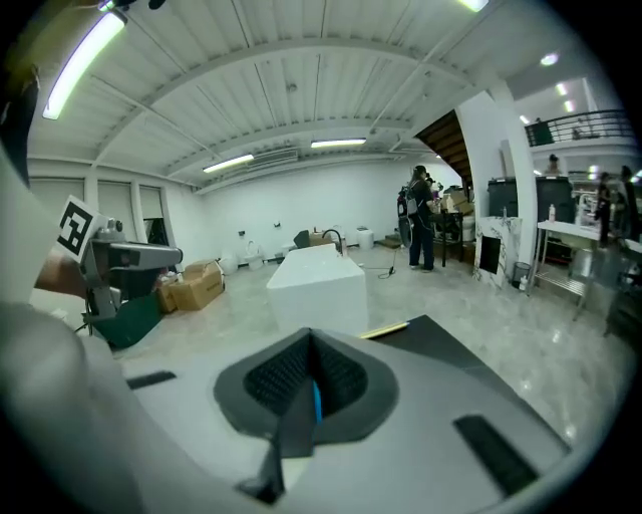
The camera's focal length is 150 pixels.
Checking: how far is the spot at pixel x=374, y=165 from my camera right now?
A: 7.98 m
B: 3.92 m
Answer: B
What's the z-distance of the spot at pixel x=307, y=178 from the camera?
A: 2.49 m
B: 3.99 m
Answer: B
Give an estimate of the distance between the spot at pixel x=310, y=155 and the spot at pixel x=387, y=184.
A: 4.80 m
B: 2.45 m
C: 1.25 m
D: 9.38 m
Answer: B
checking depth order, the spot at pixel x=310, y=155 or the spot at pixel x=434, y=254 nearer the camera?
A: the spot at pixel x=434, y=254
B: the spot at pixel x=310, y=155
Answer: A
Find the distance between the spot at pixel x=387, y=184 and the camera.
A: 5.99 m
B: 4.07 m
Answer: B
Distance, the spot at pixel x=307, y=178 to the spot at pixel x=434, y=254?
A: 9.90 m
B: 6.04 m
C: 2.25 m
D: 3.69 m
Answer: D
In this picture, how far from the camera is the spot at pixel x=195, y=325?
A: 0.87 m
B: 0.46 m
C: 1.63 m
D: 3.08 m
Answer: C
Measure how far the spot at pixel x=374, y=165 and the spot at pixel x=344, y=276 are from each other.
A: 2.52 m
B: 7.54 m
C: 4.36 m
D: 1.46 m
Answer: C
